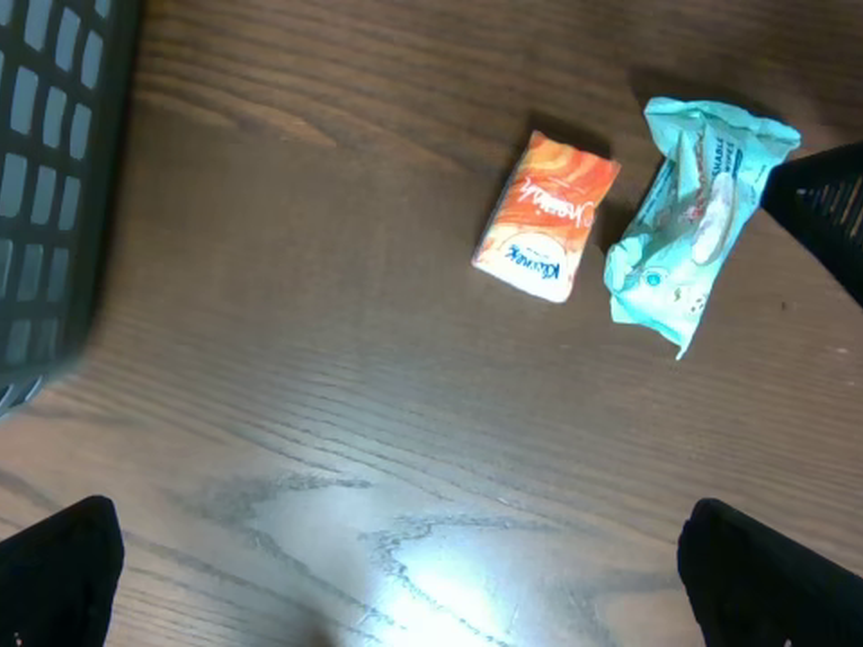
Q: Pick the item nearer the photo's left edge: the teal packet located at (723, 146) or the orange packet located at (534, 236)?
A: the orange packet
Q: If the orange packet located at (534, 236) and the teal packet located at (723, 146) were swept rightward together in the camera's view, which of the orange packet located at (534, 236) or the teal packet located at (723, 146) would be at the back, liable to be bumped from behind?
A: the orange packet
